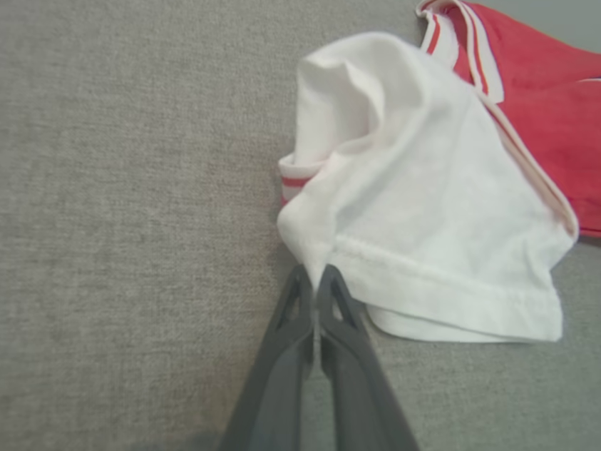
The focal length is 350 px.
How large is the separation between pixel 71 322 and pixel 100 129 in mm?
64

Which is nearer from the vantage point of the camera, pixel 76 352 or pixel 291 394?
pixel 291 394

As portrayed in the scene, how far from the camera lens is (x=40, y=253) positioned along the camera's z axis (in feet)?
0.321

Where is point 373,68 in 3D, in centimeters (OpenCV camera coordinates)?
(2.0, -4.3, 9.7)

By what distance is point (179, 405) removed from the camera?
0.091 meters

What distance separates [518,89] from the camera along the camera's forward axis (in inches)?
7.96

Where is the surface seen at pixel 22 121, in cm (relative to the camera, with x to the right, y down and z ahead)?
(-8.8, -3.3, 11.5)

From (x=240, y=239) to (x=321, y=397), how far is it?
5.6cm

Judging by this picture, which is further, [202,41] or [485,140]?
[202,41]

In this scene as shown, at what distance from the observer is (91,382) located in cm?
8.8

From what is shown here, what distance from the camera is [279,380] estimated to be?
0.065 m

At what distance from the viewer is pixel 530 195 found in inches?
5.37

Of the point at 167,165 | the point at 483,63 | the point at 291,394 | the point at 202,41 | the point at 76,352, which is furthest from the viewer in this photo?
the point at 483,63

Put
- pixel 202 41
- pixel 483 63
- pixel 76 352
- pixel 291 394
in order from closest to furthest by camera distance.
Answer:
pixel 291 394, pixel 76 352, pixel 202 41, pixel 483 63

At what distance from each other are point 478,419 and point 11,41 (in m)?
0.215

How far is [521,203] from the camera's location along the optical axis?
0.441 feet

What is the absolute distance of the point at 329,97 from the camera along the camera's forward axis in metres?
0.101

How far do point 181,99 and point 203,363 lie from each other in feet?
0.319

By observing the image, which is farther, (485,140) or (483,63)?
(483,63)

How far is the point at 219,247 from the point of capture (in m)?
0.114

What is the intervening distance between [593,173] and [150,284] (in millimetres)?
197

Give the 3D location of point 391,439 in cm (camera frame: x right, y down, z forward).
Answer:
(1.5, 3.4, 5.3)

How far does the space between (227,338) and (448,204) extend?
86 millimetres
